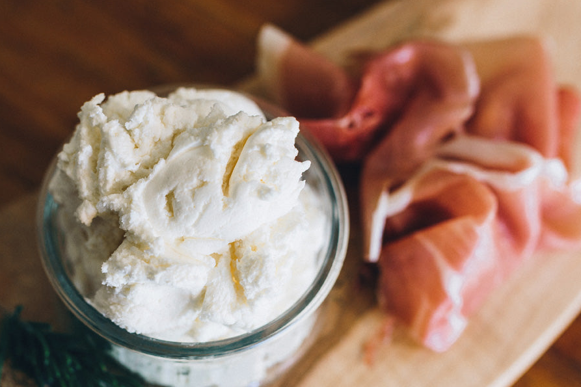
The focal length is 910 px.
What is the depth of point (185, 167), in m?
0.221
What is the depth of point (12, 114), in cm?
36.0
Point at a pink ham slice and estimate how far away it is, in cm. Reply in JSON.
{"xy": [377, 110], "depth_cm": 31.0}
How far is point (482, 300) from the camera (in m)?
0.301
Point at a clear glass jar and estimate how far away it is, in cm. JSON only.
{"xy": [229, 352], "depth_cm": 24.6}
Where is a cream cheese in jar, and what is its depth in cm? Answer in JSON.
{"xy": [193, 231], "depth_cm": 22.0}
